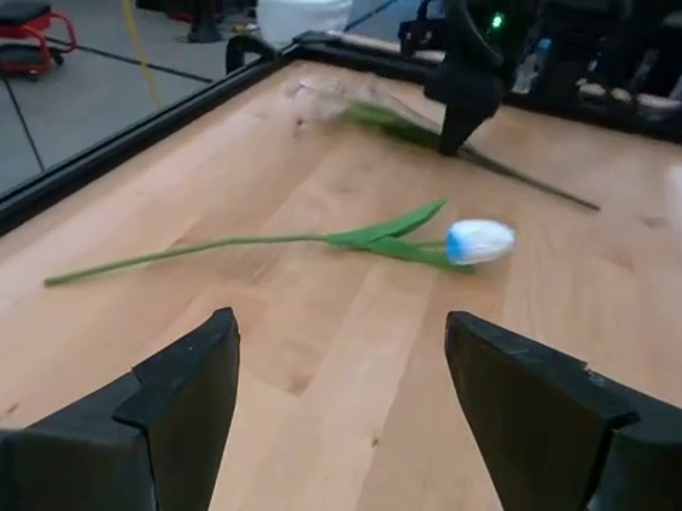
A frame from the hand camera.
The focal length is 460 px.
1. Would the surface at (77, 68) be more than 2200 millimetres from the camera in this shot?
Yep.
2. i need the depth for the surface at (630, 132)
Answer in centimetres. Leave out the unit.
62.1
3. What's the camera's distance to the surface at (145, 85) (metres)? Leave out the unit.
2.729
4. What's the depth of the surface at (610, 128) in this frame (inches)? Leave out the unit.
24.6
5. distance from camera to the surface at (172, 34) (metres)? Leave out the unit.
3.578
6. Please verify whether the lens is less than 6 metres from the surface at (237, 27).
Yep.
